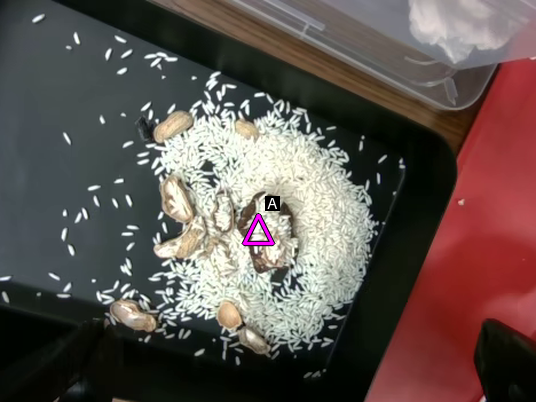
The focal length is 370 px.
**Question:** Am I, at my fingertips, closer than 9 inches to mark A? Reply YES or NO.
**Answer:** YES

